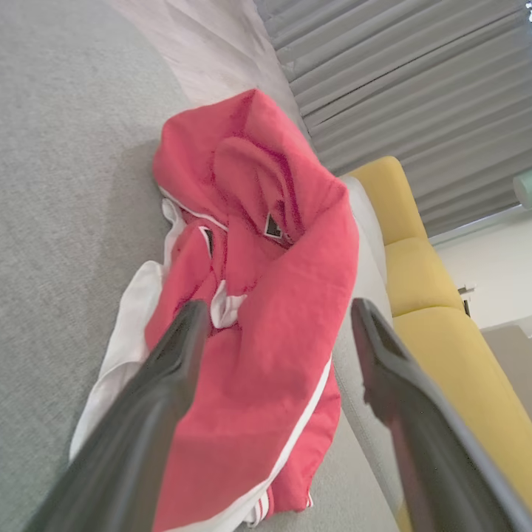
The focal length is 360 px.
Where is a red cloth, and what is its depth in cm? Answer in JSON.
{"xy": [241, 172], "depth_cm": 19.2}
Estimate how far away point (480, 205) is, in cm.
328.1
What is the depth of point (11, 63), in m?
0.188
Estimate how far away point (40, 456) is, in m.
0.135
